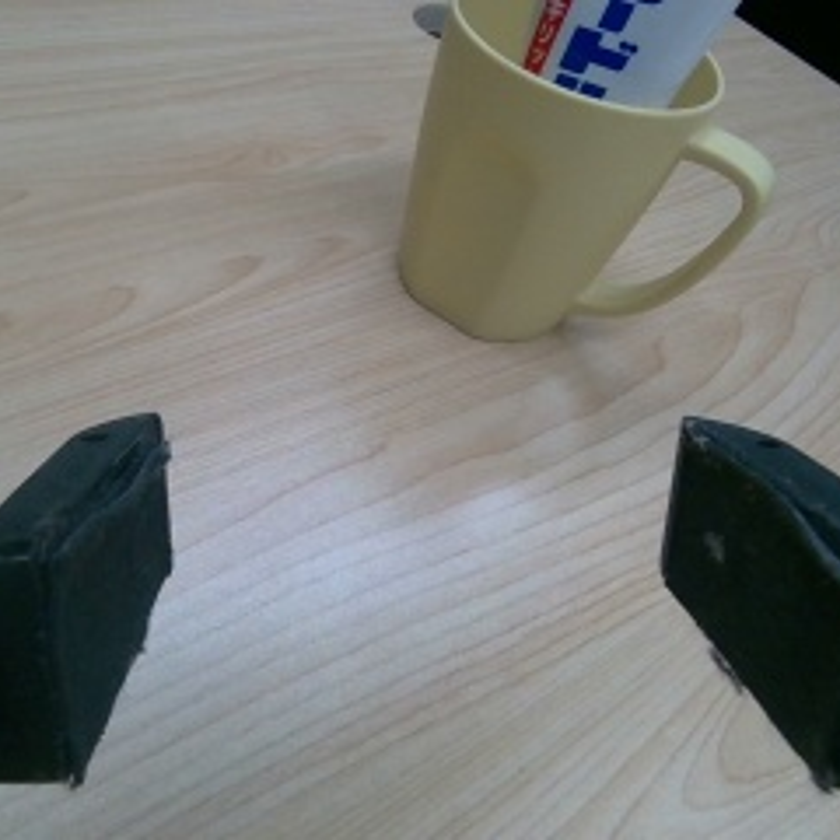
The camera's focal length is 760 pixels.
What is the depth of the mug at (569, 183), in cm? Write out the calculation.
Physical size ≈ 10.6 cm
Endpoints: (418, 150), (753, 224)
Size in pixels = √((753 - 418)² + (224 - 150)²) = 343 px
Distance = focal length · physical size / size in pixels = 760 · 10.6 / 343 = 23.5 cm
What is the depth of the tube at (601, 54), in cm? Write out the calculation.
Physical size ≈ 4.8 cm
Endpoints: (526, 54), (705, 54)
Size in pixels = 705 - 526 = 179 px
Distance = focal length · physical size / size in pixels = 760 · 4.8 / 179 = 20.4 cm
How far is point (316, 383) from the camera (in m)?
0.258
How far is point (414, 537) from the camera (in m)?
0.229
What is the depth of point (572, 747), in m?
0.200
